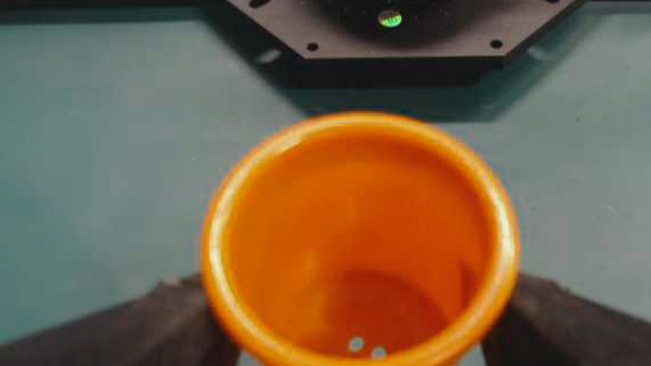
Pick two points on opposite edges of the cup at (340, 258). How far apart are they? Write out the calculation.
Physical size ≈ 5.2 cm
Edges: (223, 183), (474, 344)
Size in the image = sqrt((474 - 223)^2 + (344 - 183)^2) = 298 px
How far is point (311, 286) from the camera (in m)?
0.161
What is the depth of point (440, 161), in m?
0.133
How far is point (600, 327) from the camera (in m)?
0.099
